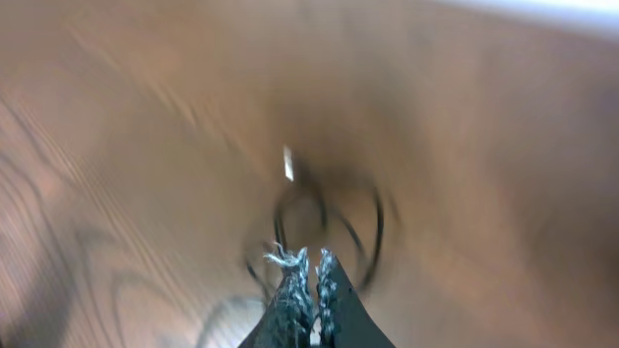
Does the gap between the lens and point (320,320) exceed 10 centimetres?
No
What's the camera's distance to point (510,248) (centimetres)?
Point (510,248) sits about 28.9 centimetres away.
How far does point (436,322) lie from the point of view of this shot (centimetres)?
Depth: 28.2 centimetres.
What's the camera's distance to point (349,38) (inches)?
17.6 inches, roughly.
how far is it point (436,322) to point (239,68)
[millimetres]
approx 418 millimetres
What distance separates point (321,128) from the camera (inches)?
Depth: 15.7 inches.
